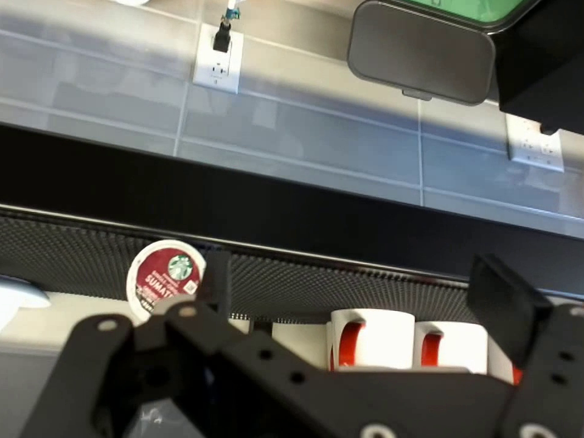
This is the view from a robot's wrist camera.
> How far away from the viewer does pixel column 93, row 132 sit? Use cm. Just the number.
58.8
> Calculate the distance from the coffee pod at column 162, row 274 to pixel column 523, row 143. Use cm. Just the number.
81.3
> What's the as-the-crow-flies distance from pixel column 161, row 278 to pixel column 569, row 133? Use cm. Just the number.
93.0
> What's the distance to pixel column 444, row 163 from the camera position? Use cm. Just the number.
79.0
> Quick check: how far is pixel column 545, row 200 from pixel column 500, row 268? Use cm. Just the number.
81.3
